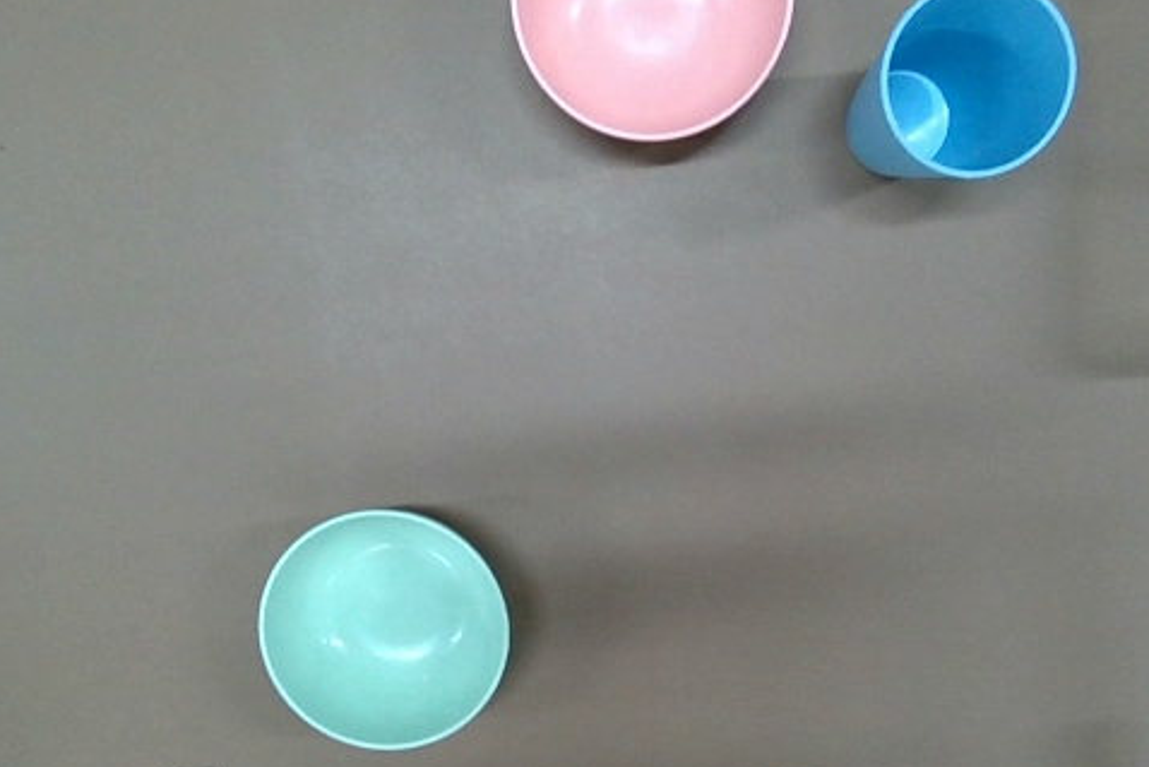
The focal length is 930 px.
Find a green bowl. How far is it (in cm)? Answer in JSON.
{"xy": [383, 616], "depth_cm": 54.7}
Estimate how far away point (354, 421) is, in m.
0.533
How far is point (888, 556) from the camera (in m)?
0.535
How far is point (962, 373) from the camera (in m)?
0.517
